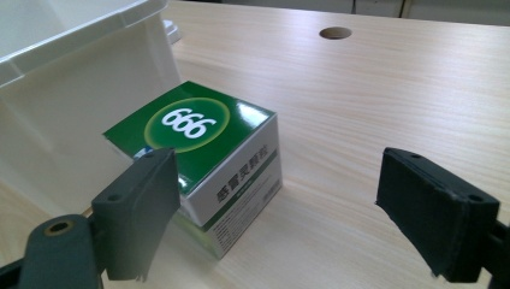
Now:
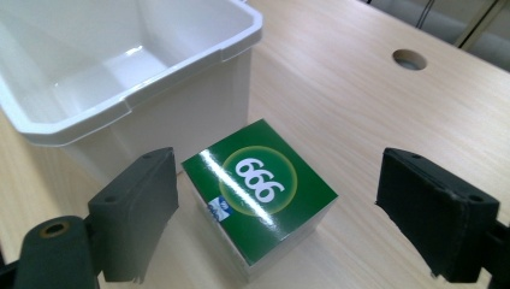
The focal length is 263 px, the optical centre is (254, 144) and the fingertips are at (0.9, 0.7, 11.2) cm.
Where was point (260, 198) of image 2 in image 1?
[190, 136]
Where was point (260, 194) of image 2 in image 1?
[190, 132]
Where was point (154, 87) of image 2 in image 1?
[48, 50]
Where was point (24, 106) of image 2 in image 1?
out of view
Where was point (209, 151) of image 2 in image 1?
[132, 116]
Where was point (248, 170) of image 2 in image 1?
[176, 118]
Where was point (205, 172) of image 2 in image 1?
[128, 133]
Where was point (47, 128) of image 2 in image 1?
out of view
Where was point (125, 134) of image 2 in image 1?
[28, 112]
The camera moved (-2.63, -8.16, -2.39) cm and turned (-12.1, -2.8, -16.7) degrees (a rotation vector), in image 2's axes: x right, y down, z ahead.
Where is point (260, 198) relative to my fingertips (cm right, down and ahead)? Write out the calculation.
Match in image 1: (190, 136)
Lens distortion: small
Without the rotation = (190, 136) rotated by (12.1, 2.8, 16.7) degrees = (215, 63)
Disparity in y = 63 - 198 = -135 px
Pixels from centre = 63 - 144 = -81 px
Depth = (focal length * move down - pixels from centre * move ahead) / disparity = (263 * (-8.16) - (-81) * (-2.39)) / (-135) = (-2146.08 - 193.59) / (-135) = -2339.67 / (-135) = 17.3 cm
Right of the camera = (x - centre x) * depth / focal length = (260 - 254) * 17.3 / 263 = 0.4 cm
Down from the camera = (y - centre y) * depth / focal length = (198 - 144) * 17.3 / 263 = 3.6 cm
From the fingertips = (right, down, depth) - fingertips = (0.4, 3.6, 17.3) - (0.9, 0.7, 11.2) = (-0.5, 2.9, 6.1) cm
Would the fingertips close on that exact spot? no
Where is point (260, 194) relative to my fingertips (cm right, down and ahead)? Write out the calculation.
Match in image 1: (190, 132)
Lens distortion: small
Without the rotation = (190, 132) rotated by (12.1, 2.8, 16.7) degrees = (216, 59)
Disparity in y = 59 - 194 = -135 px
Pixels from centre = 59 - 144 = -85 px
Depth = (focal length * move down - pixels from centre * move ahead) / disparity = (263 * (-8.16) - (-85) * (-2.39)) / (-135) = (-2146.08 - 203.15) / (-135) = -2349.23 / (-135) = 17.4 cm
Right of the camera = (x - centre x) * depth / focal length = (260 - 254) * 17.4 / 263 = 0.4 cm
Down from the camera = (y - centre y) * depth / focal length = (194 - 144) * 17.4 / 263 = 3.3 cm
From the fingertips = (right, down, depth) - fingertips = (0.4, 3.3, 17.4) - (0.9, 0.7, 11.2) = (-0.5, 2.6, 6.2) cm
Would the fingertips close on that exact spot? no
